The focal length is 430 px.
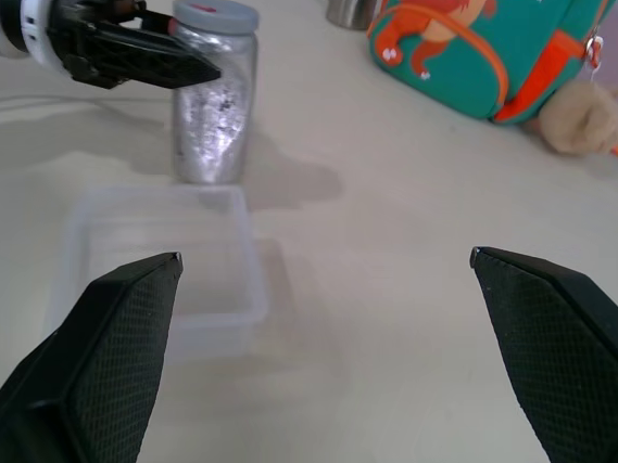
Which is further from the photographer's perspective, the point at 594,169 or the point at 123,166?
the point at 594,169

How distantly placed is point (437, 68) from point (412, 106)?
0.05 m

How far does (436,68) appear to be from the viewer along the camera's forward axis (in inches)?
20.07

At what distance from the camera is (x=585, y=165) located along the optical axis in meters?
0.50

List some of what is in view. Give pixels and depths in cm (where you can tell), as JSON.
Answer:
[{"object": "jar", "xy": [214, 106], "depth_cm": 28.5}, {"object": "box", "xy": [207, 272]}]

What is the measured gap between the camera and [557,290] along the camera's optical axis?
0.07 metres

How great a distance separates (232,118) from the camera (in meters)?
0.30

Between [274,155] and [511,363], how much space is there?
317 mm

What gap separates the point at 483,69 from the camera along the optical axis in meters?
0.48

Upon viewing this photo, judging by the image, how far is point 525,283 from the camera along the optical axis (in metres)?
0.08

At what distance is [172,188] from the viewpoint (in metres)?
0.32

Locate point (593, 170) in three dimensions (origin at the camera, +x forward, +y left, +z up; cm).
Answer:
(49.2, -32.2, 6.9)

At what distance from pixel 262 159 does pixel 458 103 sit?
0.902 ft

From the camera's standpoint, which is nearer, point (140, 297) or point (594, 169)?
point (140, 297)

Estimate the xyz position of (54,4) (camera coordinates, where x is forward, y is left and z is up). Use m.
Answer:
(0.242, 0.148, 0.132)

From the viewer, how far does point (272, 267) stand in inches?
11.42

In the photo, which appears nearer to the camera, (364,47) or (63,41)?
(63,41)

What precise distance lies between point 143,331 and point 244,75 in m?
0.24
